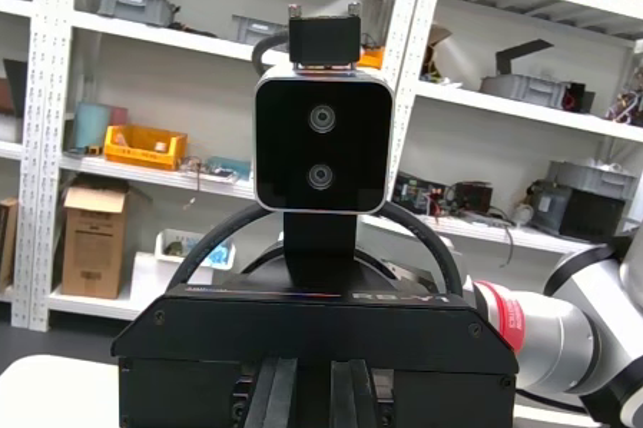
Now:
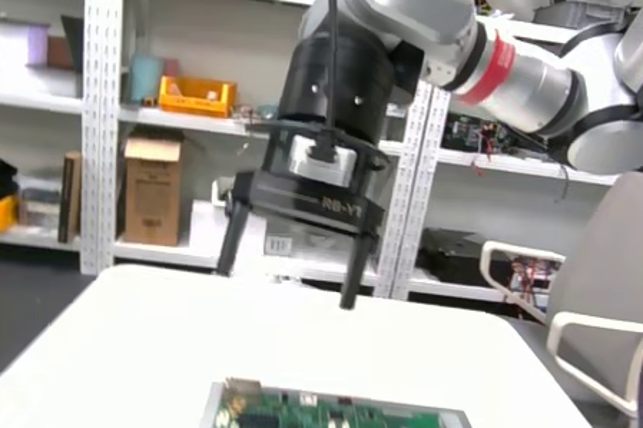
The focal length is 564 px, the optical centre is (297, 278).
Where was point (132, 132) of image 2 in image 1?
[74, 180]
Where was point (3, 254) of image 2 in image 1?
out of view
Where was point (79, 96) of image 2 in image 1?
[19, 142]
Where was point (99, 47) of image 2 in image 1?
[43, 94]
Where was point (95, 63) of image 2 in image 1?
[37, 109]
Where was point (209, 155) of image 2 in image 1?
[156, 205]
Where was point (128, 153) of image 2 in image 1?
[68, 203]
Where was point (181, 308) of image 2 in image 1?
[93, 416]
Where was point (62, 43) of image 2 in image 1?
[4, 86]
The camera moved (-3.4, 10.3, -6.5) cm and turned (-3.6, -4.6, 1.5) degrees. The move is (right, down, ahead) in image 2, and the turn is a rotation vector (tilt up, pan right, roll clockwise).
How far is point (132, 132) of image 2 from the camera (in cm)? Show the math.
Match in image 1: (74, 180)
Lens distortion: small
Without the rotation = (74, 180) rotated by (3.6, 4.6, -1.5) degrees = (120, 152)
Parallax in y = 152 − 132 = 20 px
Pixels from centre = 152 − 278 = -126 px
Depth = (focal length × move down − pixels from centre × move ahead) / parallax = (564 × 10.3 − (-126) × (-6.5)) / 20 = (5809.2 − 819) / 20 = 4990.2 / 20 = 249.5 cm
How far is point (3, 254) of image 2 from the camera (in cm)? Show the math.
Match in image 1: out of view, so can't triangulate
Estimated depth ≈ 255.6 cm
